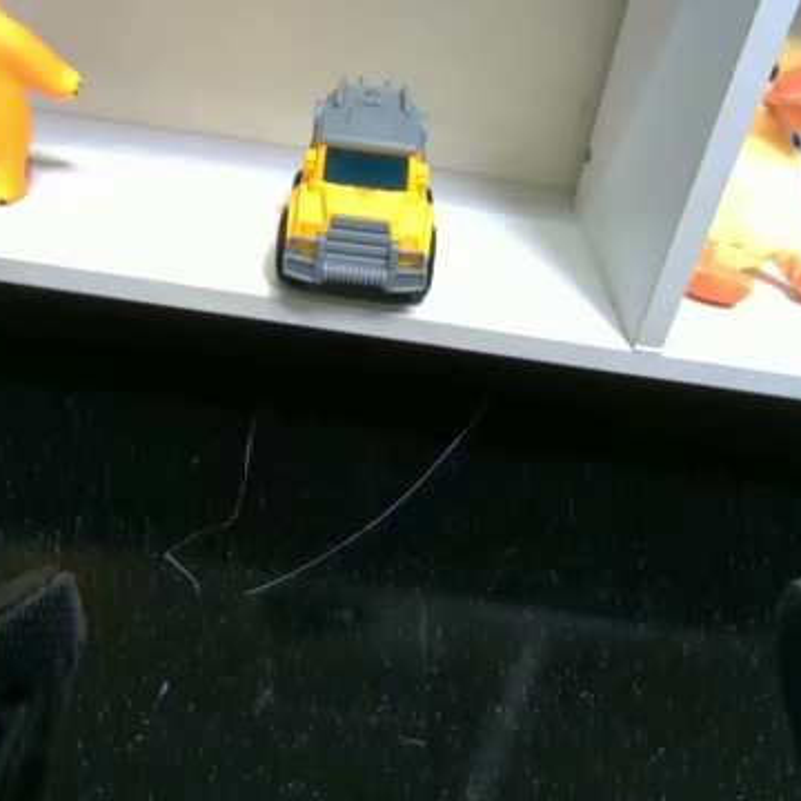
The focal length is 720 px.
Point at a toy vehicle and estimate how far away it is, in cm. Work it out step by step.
Pixel: (357, 243)
Endpoints: (296, 179), (431, 197)
Size in pixels = √((431 − 296)² + (197 − 179)²) = 136 px
Actual size ≈ 5.2 cm
Distance from the camera = focal length × actual size ÷ size in pixels = 720 × 5.2 ÷ 136 = 27.5 cm
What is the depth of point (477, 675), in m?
0.268
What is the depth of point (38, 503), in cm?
30.8
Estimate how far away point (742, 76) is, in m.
0.235
